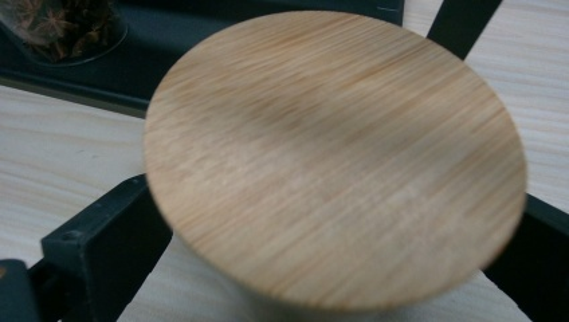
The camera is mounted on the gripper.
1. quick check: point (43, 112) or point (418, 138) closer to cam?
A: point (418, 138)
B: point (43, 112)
A
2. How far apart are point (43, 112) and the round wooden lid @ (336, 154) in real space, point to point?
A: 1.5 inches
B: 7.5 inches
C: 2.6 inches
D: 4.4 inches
B
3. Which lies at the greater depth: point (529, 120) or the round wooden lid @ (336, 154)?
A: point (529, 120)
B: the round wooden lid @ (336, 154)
A
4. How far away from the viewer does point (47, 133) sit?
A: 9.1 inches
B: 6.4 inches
B
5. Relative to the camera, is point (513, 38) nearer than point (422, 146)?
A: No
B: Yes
A
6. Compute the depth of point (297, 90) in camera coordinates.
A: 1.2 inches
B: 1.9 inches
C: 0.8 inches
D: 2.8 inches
D
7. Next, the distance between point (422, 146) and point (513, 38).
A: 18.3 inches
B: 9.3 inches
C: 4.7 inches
B
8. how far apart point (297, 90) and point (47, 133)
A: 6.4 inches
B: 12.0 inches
A
